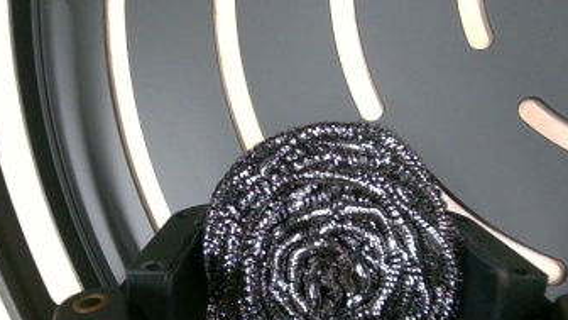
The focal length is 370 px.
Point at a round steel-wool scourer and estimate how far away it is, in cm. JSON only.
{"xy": [332, 237], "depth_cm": 6.3}
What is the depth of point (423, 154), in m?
0.12
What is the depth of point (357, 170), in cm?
6.4
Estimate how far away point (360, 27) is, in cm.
12.2
